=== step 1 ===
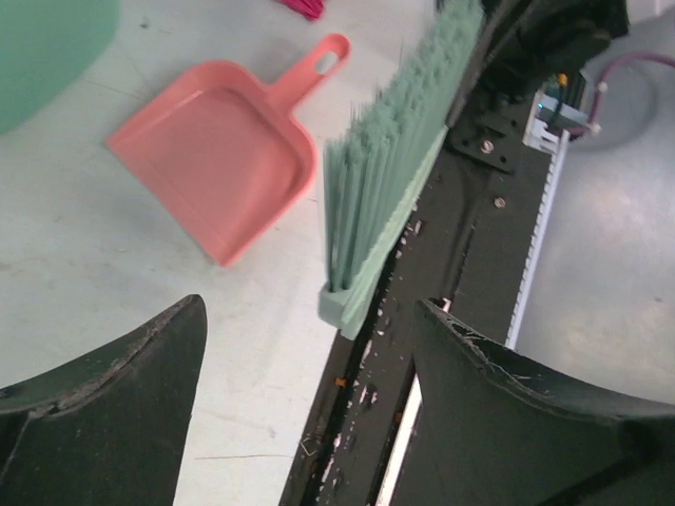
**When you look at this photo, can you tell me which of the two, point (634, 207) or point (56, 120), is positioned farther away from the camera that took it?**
point (634, 207)

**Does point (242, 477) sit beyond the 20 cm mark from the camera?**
Yep

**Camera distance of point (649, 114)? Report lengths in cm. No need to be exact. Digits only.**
49

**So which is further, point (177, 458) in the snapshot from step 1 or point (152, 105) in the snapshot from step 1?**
point (152, 105) in the snapshot from step 1

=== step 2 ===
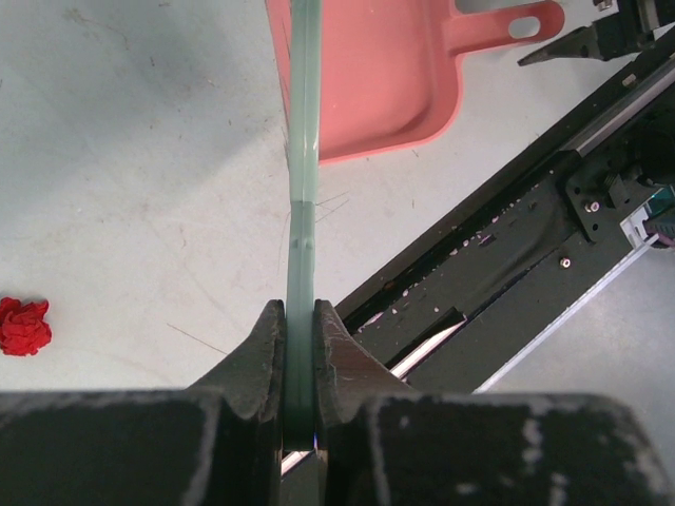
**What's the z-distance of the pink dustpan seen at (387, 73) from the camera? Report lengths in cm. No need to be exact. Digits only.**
34

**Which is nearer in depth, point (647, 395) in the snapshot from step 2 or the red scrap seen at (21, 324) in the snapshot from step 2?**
red scrap seen at (21, 324) in the snapshot from step 2

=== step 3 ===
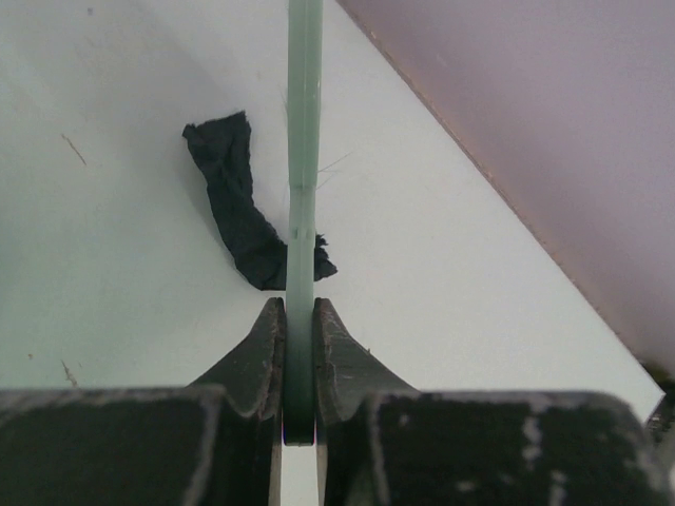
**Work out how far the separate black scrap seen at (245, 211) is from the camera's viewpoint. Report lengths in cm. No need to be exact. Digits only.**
28

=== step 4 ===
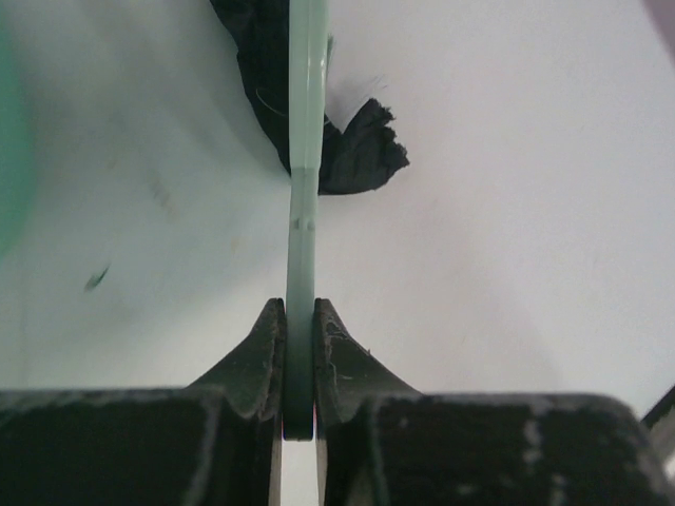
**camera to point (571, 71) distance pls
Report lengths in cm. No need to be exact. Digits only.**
27

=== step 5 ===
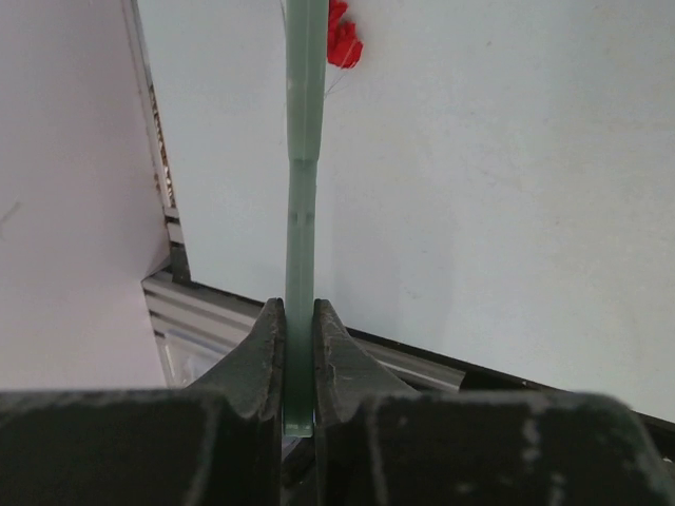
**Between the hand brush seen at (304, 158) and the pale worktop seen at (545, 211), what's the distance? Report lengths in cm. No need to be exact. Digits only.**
20

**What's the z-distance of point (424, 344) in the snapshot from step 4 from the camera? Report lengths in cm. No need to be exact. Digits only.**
24

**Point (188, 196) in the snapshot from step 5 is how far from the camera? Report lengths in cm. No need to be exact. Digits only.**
42

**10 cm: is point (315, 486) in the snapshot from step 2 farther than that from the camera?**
Nope

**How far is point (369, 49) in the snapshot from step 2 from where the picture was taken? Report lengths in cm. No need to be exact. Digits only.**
34

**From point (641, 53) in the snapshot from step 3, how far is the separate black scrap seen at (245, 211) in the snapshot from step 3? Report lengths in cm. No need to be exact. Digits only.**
26

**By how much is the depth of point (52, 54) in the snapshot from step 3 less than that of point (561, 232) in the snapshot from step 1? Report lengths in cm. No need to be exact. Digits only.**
16

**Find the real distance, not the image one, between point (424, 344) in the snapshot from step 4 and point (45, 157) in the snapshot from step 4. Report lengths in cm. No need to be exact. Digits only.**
20

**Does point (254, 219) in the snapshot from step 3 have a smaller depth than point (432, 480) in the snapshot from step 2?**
Nope

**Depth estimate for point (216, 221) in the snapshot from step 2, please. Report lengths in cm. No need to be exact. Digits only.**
32

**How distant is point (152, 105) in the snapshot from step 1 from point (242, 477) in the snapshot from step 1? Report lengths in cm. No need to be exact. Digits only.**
31

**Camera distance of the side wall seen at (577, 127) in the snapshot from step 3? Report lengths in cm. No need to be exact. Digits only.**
34

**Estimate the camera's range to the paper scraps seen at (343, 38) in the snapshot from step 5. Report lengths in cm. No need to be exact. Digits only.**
28

